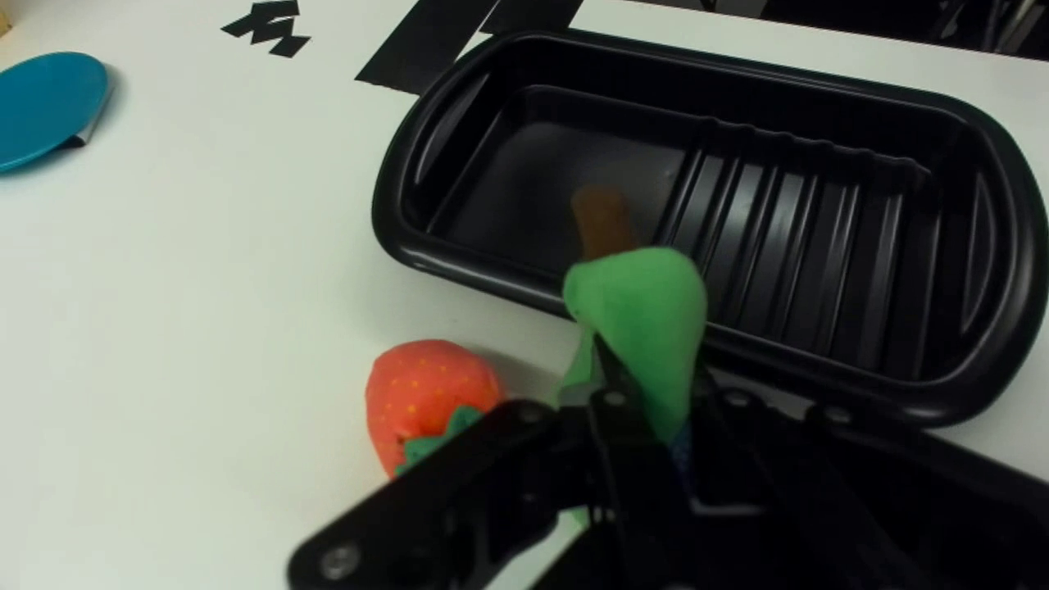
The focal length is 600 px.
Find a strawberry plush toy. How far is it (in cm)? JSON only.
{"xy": [435, 390], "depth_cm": 18.7}
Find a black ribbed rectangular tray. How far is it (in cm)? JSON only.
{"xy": [839, 191], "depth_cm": 26.0}
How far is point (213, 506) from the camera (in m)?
0.224
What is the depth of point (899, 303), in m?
0.231
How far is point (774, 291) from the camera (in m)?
0.240
